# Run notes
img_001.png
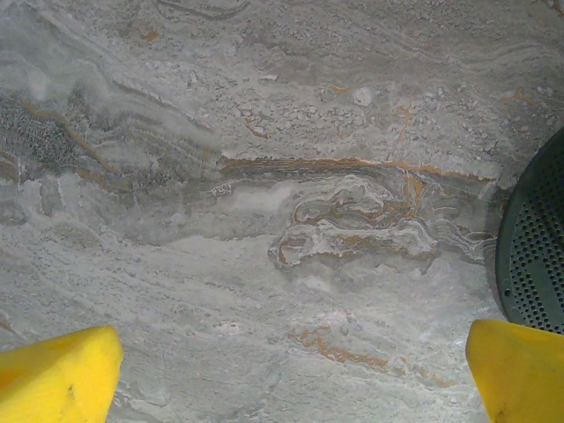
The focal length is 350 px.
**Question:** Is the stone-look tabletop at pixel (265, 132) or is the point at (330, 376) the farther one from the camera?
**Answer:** The point at (330, 376)

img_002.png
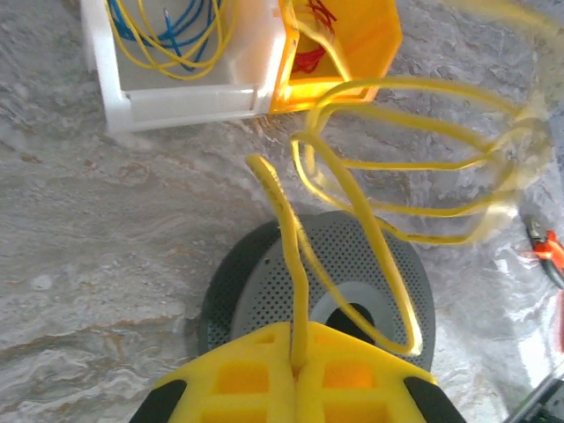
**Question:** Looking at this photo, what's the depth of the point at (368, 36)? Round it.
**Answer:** 32 cm

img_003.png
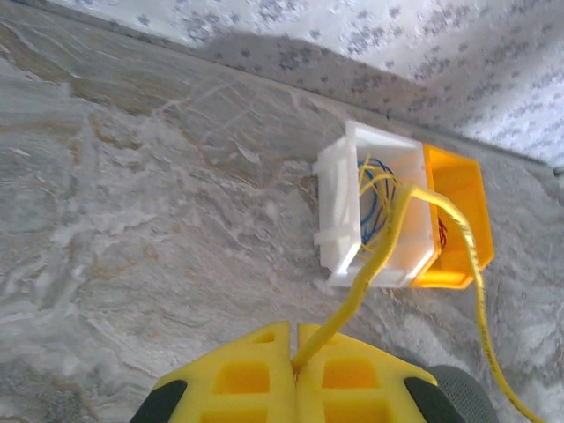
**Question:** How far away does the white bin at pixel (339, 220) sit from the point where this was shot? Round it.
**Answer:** 38 cm

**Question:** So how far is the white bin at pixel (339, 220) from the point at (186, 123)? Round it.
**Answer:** 20 cm

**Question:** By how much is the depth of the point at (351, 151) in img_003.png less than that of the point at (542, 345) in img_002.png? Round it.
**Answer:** 16 cm

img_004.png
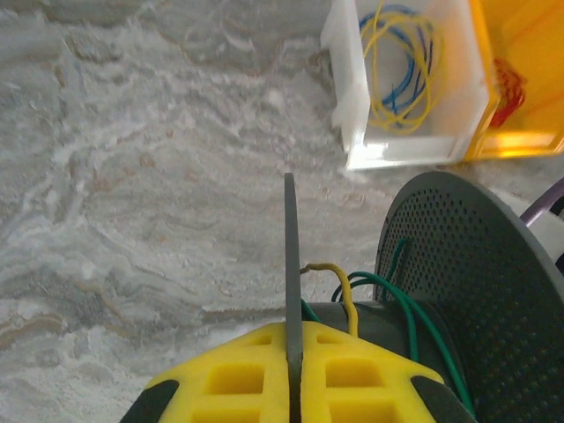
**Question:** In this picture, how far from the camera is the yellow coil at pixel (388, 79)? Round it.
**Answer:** 37 cm

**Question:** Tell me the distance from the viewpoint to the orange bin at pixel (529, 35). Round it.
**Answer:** 38 cm

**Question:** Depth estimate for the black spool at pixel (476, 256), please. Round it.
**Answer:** 12 cm

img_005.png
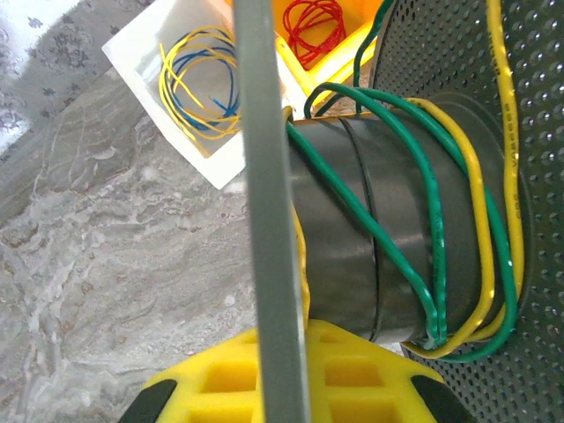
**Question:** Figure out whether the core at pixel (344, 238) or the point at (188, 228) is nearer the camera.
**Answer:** The core at pixel (344, 238)

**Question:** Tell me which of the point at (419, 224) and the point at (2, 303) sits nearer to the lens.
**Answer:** The point at (419, 224)

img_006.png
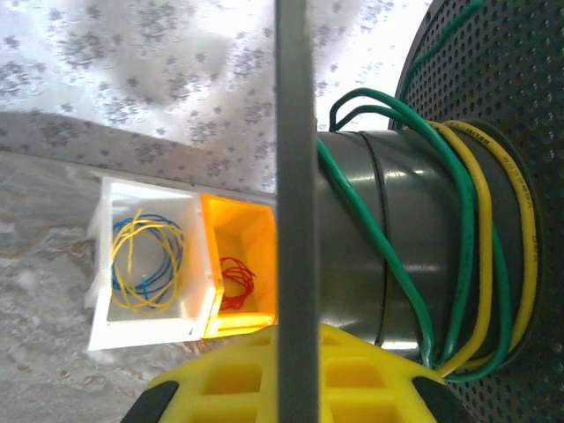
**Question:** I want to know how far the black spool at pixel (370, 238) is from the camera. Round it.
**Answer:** 8 cm

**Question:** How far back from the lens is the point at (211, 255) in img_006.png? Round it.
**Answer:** 42 cm

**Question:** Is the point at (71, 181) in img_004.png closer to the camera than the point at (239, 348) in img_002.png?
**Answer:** Nope

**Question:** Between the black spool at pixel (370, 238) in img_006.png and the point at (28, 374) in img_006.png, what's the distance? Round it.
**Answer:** 38 cm

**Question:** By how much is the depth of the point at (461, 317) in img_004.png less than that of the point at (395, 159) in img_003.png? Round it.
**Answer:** 32 cm

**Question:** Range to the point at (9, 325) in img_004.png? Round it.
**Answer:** 28 cm

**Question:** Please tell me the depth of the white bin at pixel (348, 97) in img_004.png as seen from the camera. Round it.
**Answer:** 30 cm

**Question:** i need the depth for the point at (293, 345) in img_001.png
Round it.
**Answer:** 23 cm

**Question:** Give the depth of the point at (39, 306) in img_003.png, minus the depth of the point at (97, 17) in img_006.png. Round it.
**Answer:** -7 cm

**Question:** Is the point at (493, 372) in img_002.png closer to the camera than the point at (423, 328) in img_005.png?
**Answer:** Nope

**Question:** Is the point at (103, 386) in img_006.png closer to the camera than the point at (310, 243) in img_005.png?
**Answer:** Nope

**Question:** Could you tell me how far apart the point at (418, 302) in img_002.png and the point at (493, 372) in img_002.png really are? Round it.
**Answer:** 27 cm

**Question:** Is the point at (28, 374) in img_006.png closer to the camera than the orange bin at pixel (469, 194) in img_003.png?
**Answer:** Yep

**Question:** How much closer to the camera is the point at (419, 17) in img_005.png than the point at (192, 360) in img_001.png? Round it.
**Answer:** 10 cm

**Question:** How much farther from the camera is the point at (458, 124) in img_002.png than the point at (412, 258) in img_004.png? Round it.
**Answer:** 29 cm

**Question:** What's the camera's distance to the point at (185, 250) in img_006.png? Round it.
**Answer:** 45 cm

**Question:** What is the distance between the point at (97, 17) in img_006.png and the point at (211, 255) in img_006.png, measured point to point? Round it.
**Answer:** 28 cm

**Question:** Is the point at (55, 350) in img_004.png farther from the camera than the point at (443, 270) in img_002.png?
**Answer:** Nope

